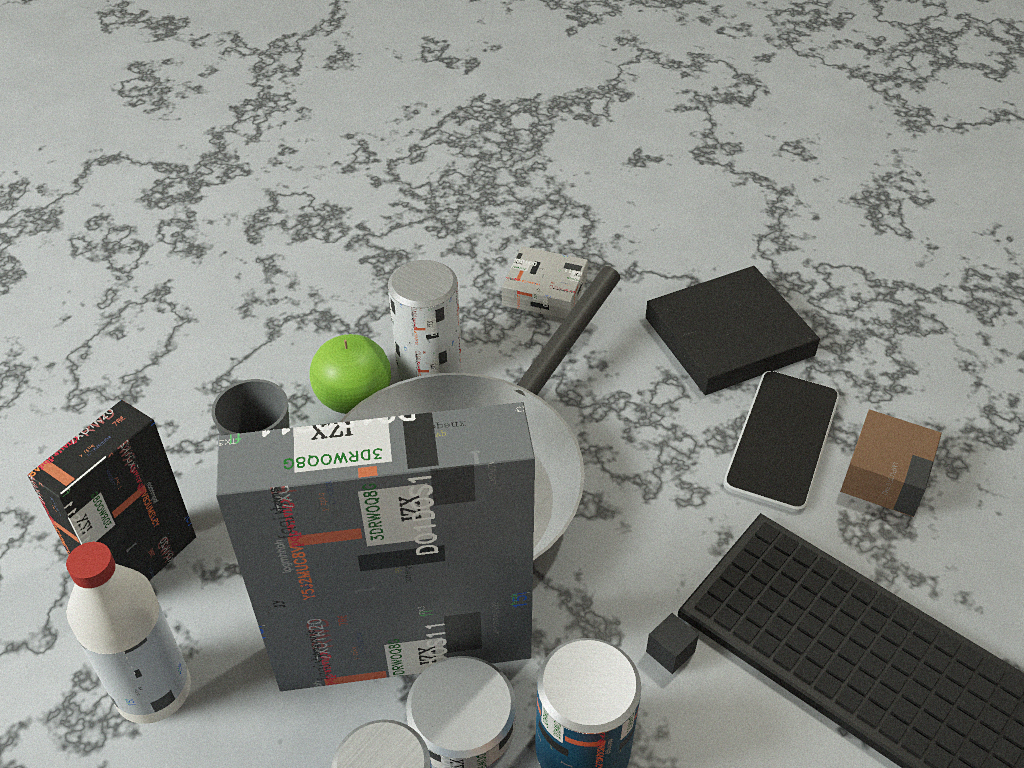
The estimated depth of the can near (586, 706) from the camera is 797 mm.
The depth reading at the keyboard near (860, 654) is 926 mm.
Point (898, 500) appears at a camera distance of 1031 mm.
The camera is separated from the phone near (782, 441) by 1088 mm.
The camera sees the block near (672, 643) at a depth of 920 mm.
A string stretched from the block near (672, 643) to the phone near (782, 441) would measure 262 mm.
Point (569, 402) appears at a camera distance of 1133 mm.
